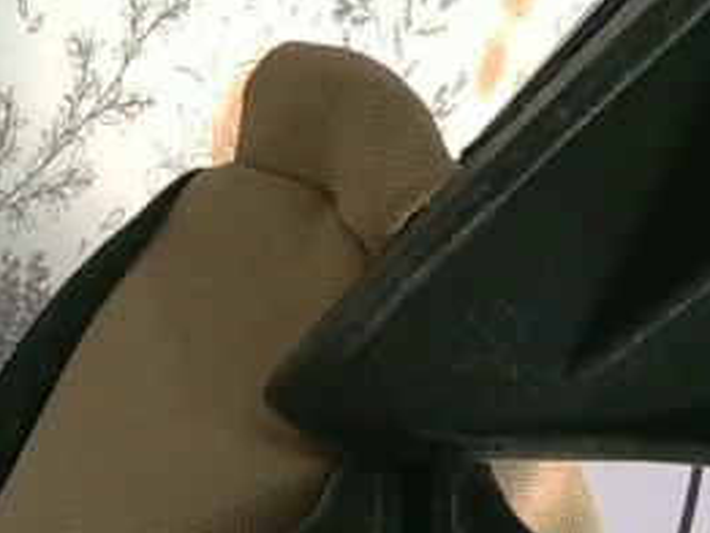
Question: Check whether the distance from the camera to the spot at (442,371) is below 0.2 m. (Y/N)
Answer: Y

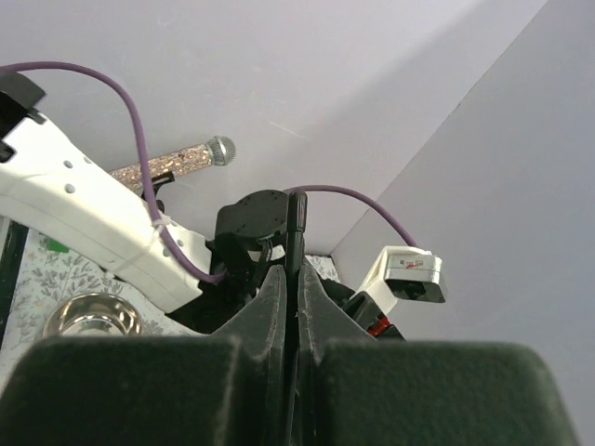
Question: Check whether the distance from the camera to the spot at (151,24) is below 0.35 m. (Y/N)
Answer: N

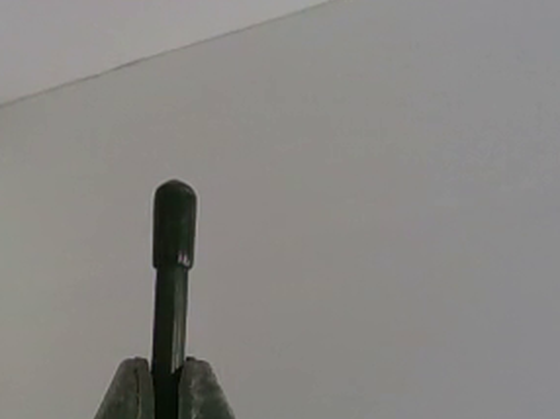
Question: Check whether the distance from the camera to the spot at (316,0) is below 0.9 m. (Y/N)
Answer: Y

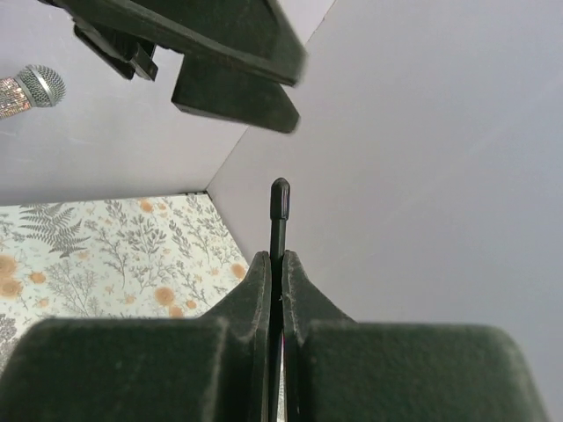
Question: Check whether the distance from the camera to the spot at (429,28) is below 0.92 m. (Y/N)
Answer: Y

